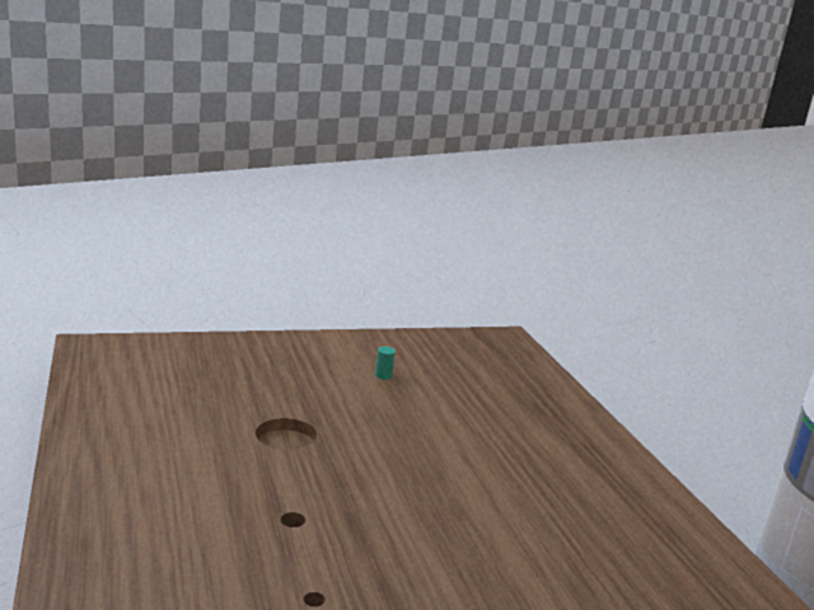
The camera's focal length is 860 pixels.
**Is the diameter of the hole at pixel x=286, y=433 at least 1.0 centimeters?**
yep

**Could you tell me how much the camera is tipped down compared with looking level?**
21°

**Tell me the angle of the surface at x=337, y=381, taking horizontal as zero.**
0°

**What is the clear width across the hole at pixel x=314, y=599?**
0.6 centimeters

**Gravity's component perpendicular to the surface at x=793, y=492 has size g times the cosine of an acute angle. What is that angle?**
90°

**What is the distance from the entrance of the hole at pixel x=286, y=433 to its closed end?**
0.5 centimeters

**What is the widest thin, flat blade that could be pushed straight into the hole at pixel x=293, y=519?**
0.7 centimeters

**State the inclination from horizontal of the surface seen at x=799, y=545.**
90°

